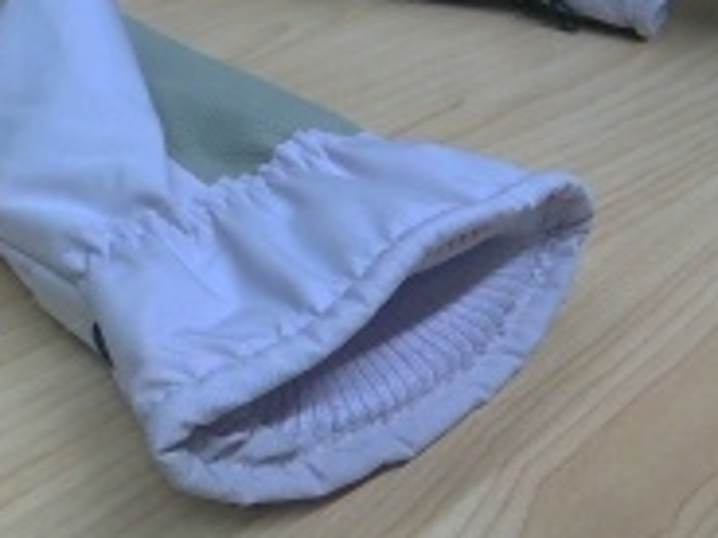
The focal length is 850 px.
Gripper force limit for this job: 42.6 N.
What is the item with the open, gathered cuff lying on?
It is lying on a light wood-grain surface.
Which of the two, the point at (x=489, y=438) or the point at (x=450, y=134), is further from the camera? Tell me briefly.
The point at (x=450, y=134), I'd say.
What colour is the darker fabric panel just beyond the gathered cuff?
Greyish green
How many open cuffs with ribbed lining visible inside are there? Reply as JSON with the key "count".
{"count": 1}
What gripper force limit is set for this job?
42.6 N
